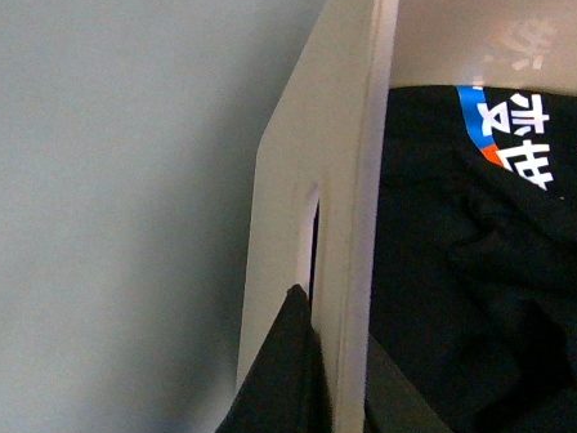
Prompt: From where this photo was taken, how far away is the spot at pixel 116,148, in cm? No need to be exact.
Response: Measured from the camera, the spot at pixel 116,148 is 32 cm away.

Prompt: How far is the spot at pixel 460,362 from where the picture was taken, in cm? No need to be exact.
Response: Along the camera's viewing axis, the spot at pixel 460,362 is 26 cm out.

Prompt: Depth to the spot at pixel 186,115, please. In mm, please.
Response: Relative to the camera, the spot at pixel 186,115 sits at a depth of 331 mm.

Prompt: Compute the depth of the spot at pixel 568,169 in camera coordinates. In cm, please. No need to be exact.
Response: From the lens, the spot at pixel 568,169 is about 28 cm away.

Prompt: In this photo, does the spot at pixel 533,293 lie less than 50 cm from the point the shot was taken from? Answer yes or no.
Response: Yes.

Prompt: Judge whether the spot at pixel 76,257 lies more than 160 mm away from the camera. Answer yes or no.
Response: Yes.

